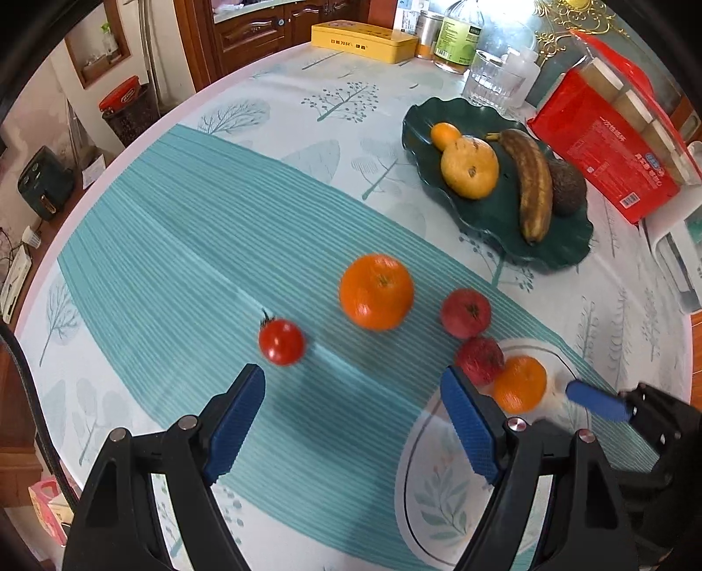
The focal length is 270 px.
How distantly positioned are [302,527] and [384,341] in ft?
0.461

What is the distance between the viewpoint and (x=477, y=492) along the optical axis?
141mm

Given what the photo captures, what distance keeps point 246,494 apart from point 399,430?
111 mm

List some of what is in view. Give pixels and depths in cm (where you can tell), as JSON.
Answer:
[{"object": "cherry tomato", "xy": [281, 341], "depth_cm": 14.7}, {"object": "drinking glass", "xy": [496, 83]}, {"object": "white appliance", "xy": [682, 259]}, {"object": "smaller orange", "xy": [521, 383], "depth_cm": 14.0}, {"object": "yellow tin", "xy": [363, 41]}]

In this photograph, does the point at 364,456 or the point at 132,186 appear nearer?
the point at 364,456

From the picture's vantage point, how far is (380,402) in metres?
0.161

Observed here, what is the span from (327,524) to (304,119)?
36.1 cm

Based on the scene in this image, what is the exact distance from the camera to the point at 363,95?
27.4 centimetres

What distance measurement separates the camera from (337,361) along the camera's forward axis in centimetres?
16.6

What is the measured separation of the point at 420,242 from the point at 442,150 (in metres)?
0.111

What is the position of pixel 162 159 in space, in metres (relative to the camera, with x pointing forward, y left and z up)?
(0.217, 0.209, 0.154)

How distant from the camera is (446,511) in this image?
5.35 inches

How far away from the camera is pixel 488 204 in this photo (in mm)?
217

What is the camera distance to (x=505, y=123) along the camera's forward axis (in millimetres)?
261

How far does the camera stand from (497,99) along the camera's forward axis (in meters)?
0.273

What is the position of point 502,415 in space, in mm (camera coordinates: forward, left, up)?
(77, -53, -41)

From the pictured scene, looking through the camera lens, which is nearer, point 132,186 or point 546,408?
point 546,408
